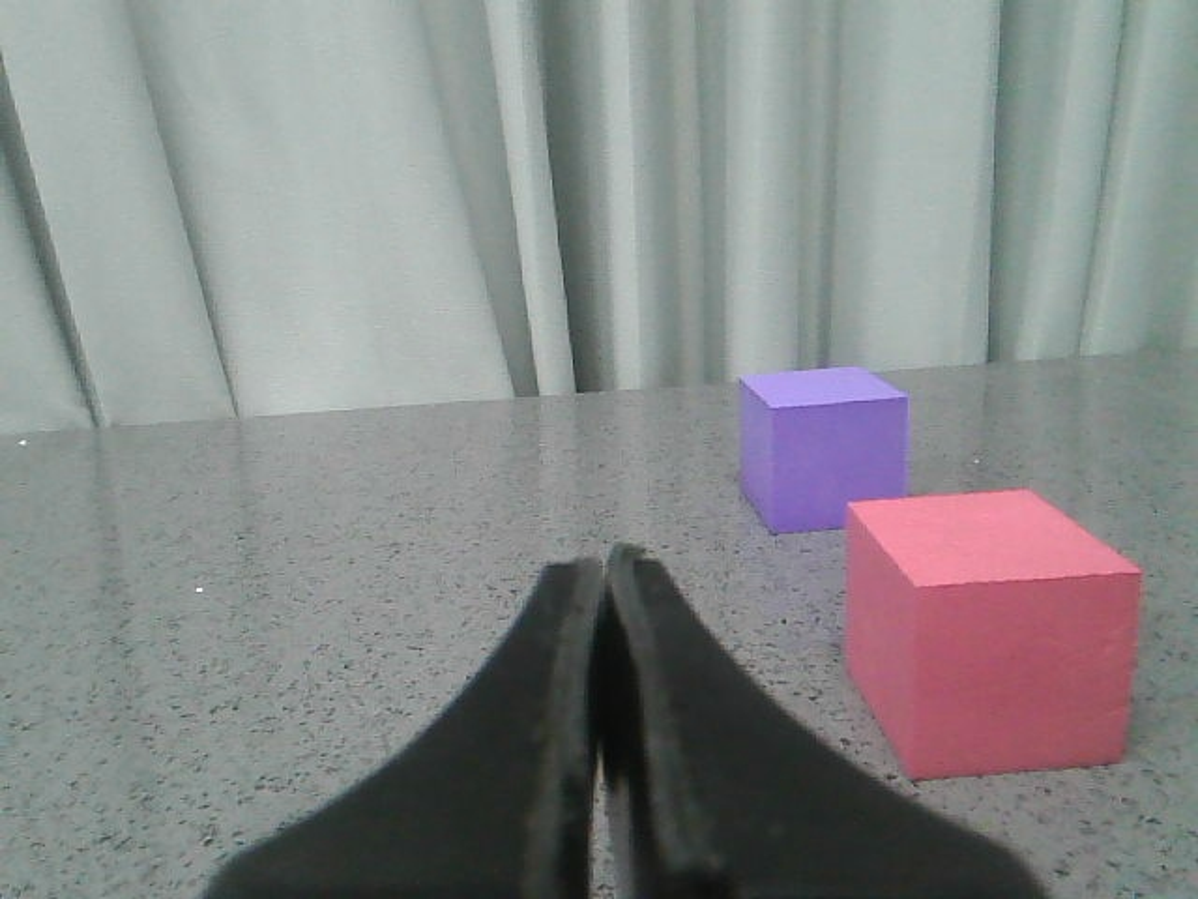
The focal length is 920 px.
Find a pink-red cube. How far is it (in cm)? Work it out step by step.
Location: (993, 617)
Opposite edges: (847, 642), (1137, 623)
Apparent size = √((1137 − 847)² + (642 − 623)²) = 291 px
Actual size ≈ 8.4 cm
Distance from the camera = focal length × actual size ÷ apparent size = 920 × 8.4 ÷ 291 = 26.6 cm
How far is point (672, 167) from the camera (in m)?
0.663
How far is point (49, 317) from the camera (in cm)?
63.9
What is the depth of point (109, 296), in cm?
62.9
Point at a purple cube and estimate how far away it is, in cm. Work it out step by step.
Location: (826, 429)
Opposite edges: (742, 450), (906, 450)
Apparent size = 906 − 742 = 164 px
Actual size ≈ 7.7 cm
Distance from the camera = focal length × actual size ÷ apparent size = 920 × 7.7 ÷ 164 = 43.2 cm
